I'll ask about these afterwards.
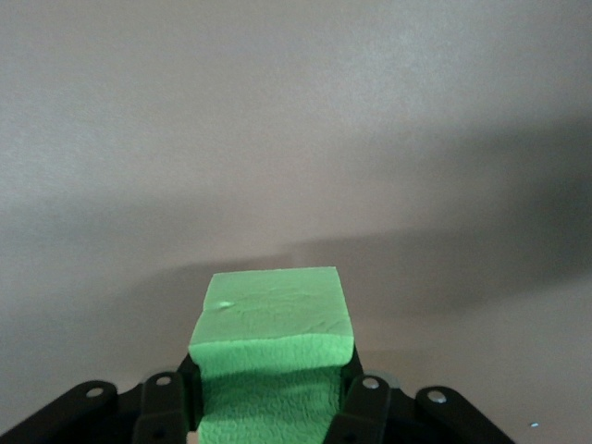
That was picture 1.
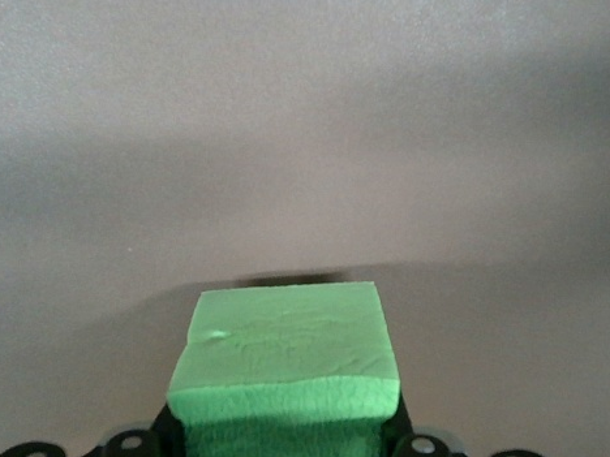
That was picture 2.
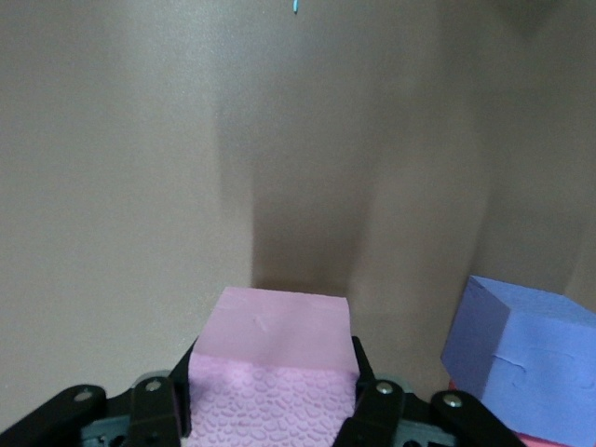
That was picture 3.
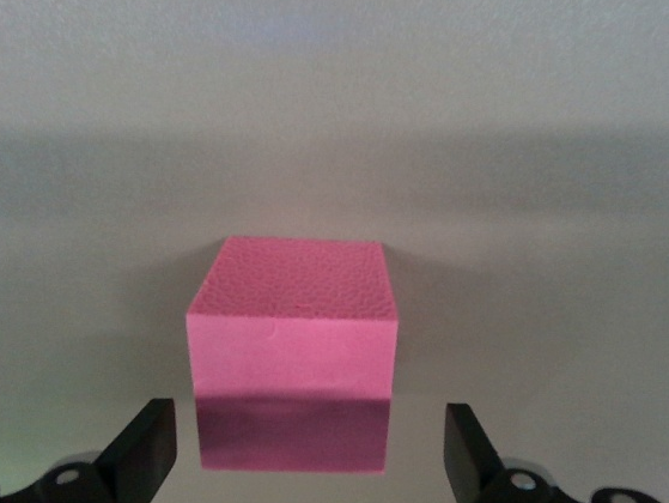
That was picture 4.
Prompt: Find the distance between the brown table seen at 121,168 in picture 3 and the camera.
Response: 207 mm.

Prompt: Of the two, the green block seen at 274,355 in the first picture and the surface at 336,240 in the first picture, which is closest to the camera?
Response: The green block seen at 274,355 in the first picture.

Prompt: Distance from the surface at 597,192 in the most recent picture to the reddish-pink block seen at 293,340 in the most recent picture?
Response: 129 mm.

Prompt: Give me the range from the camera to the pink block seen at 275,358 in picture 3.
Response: 123 mm.

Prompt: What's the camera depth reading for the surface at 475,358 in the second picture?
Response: 214 mm.

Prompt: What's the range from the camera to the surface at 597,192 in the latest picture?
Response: 173 mm.

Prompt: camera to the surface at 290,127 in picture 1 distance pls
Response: 232 mm.

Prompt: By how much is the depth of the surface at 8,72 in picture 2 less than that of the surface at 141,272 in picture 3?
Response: 47 mm.

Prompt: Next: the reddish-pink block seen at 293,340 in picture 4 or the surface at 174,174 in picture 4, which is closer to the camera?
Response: The reddish-pink block seen at 293,340 in picture 4.

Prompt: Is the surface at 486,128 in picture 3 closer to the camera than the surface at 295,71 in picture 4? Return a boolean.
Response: False

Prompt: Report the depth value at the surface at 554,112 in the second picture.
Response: 186 mm.

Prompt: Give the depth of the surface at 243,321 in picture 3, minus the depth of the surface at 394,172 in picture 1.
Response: -100 mm.

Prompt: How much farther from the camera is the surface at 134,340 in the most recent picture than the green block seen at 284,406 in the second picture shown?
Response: 64 mm.

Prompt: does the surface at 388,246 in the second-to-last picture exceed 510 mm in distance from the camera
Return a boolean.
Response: False

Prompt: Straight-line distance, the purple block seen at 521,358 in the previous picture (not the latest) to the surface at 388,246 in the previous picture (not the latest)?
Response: 89 mm.

